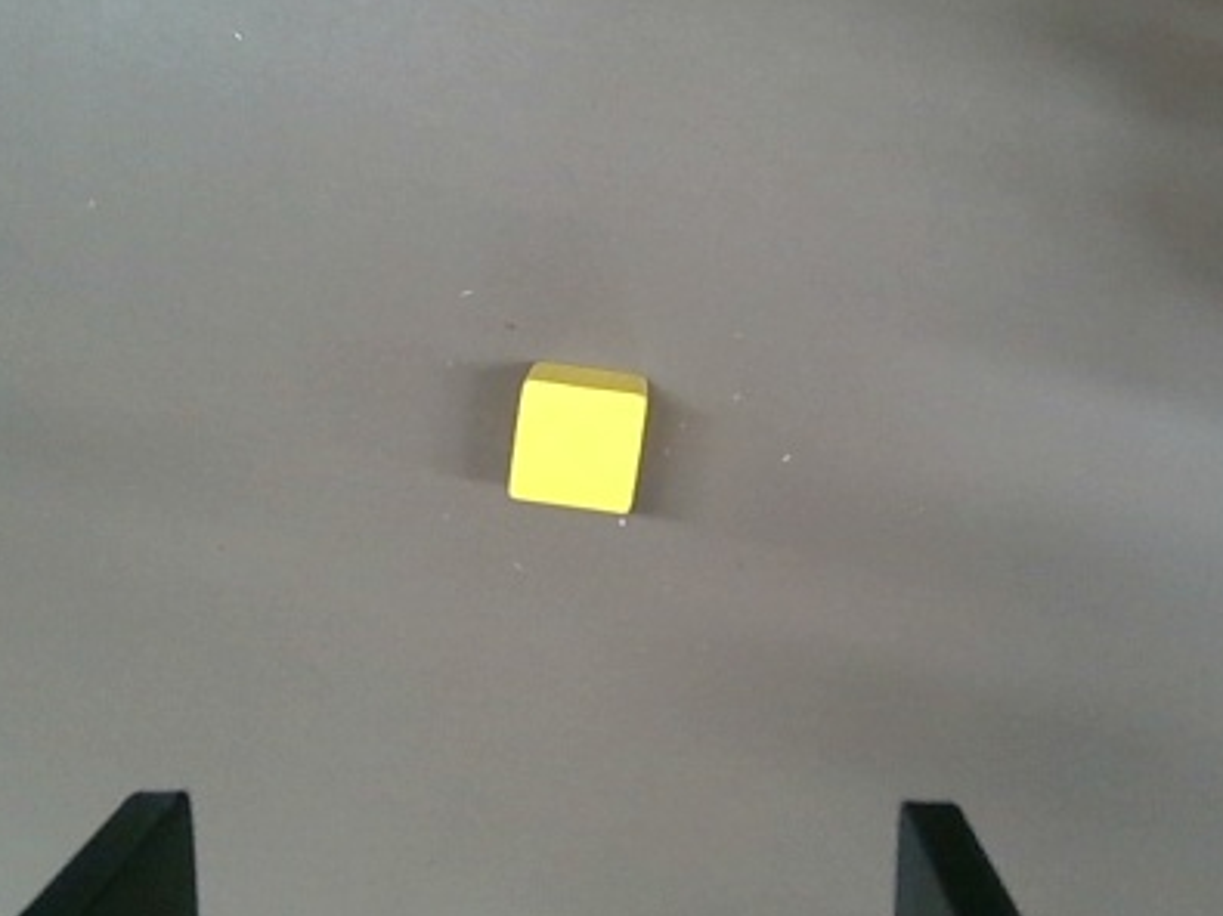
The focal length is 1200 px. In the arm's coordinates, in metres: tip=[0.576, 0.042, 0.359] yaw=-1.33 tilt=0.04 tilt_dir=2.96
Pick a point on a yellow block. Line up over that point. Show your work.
Yellow block: at (577, 450)
Spot straight below the gripper: (616, 418)
Gap right in the picture ≈ -0.016 m
Gap up in the picture ≈ -0.014 m
Picture right, in the arm's axes = (cos(yaw), sin(yaw)) = (cos(-1.33), sin(-1.33)) = (0.238, -0.971)
Picture up, in the arm's axes = (-sin(yaw), cos(yaw)) = (0.971, 0.238)
Move = gap right * picture right + gap up * picture up = -0.016 * (0.238, -0.971) + (-0.014) * (0.971, 0.238) = (-0.017, 0.012) m
Goal = tip + move = (0.576, 0.042) + (-0.017, 0.012) = (0.559, 0.054) m
Length of the move = sqrt((-0.017)^2 + 0.012^2) = 0.021 m
Lined up to begin with (within 0.02 m)? 0.021 >= 0.02, so no
